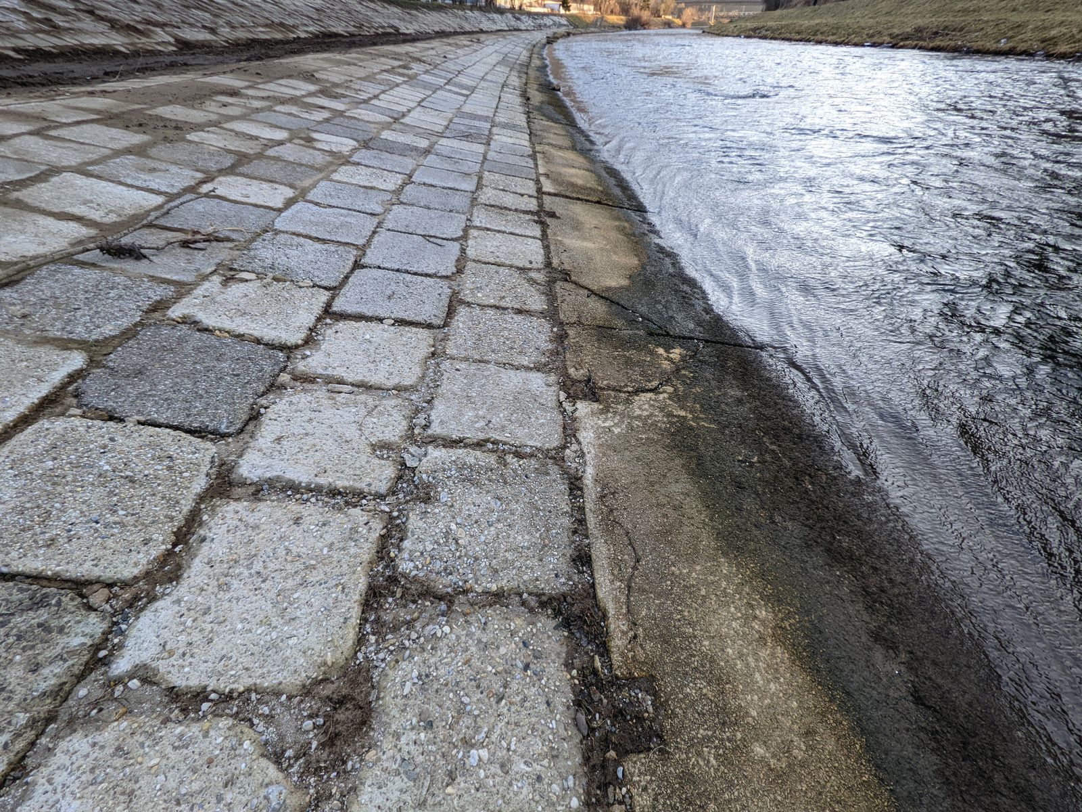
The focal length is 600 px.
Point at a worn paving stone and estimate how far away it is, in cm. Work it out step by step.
Position in the image: (259, 600)
Opposite edges: (113, 676), (382, 526)
Span in pixels = √((382 − 113)² + (676 − 526)²) = 308 px
Real span ≈ 37.0 cm
Distance = focal length × real span / span in pixels = 600 × 37.0 / 308 = 72.1 cm
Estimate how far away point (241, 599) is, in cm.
71.7
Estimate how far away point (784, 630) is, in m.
0.804
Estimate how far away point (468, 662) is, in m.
0.706
